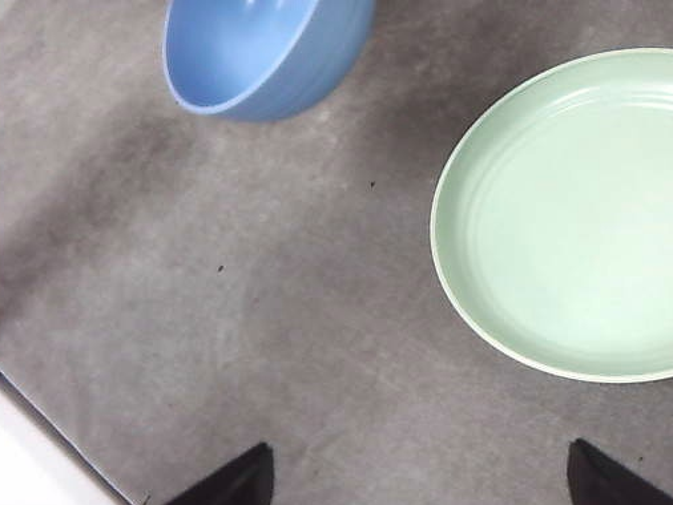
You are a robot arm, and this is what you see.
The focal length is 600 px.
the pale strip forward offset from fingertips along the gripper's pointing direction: 23 cm.
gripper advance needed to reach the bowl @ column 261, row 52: 29 cm.
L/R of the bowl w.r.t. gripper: Left.
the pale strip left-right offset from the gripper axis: Left 26 cm.
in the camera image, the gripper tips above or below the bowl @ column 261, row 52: Below.
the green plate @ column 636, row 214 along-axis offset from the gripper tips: 23 cm.
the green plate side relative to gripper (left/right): Right.
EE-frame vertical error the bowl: Up 9 cm.
